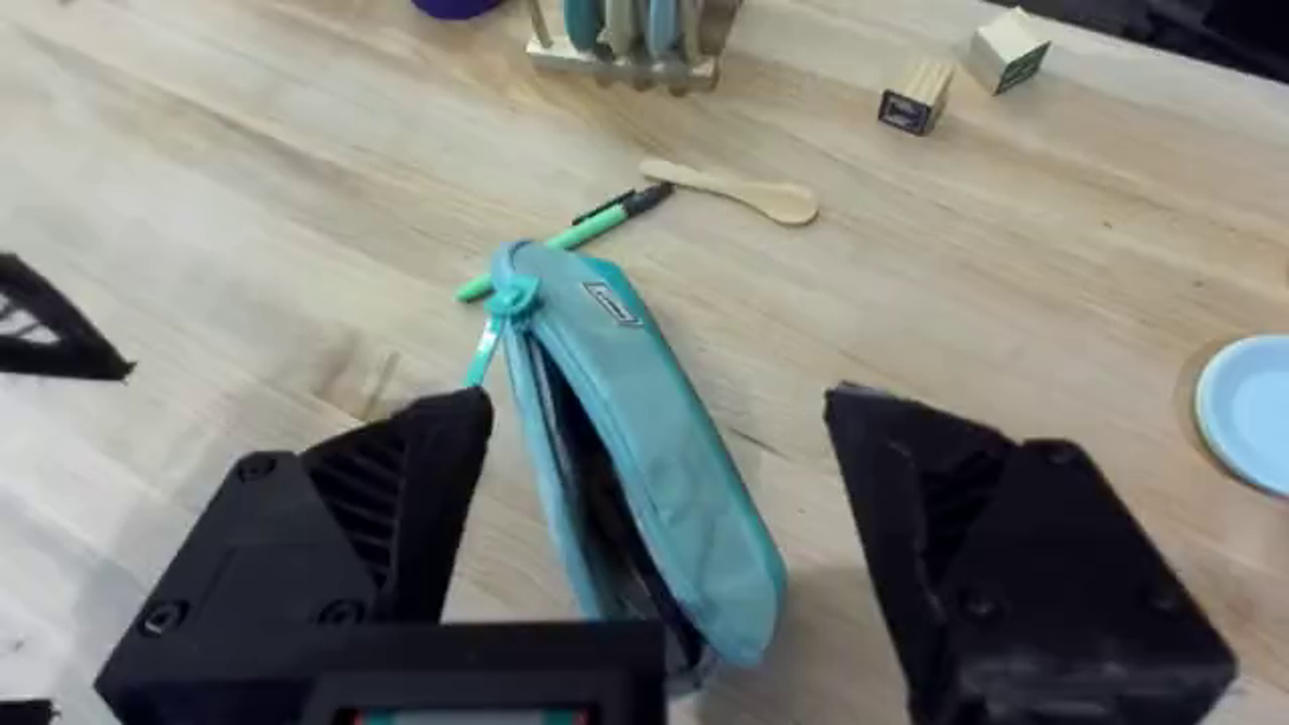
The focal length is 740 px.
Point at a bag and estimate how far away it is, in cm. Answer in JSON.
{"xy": [665, 544], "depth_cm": 30.2}
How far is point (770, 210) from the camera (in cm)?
43.2
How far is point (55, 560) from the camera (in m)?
0.434
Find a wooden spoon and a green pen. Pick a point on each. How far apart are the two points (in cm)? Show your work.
Wooden spoon: at (786, 202), depth ≈ 43.3 cm
Green pen: at (633, 202), depth ≈ 44.2 cm
Offset across the image ≈ 9.0 cm
Depth offset = 44.2 - 43.3 = 0.9 cm
Total distance = √(offset across the image² + depth offset²) = √(9.0² + 0.9²) = 9.0 cm
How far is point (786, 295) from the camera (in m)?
0.419
